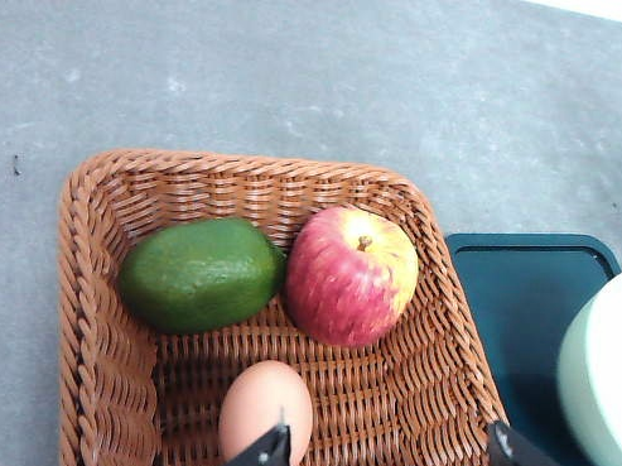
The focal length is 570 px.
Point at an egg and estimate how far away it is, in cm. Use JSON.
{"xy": [268, 397], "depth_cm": 27.2}
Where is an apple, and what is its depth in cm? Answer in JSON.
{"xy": [351, 270], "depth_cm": 28.8}
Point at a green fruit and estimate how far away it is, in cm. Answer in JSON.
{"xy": [197, 277], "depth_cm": 27.7}
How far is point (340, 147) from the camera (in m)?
0.446
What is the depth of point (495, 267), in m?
0.433
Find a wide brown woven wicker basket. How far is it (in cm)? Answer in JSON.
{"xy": [405, 404], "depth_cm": 33.1}
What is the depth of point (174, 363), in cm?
30.4
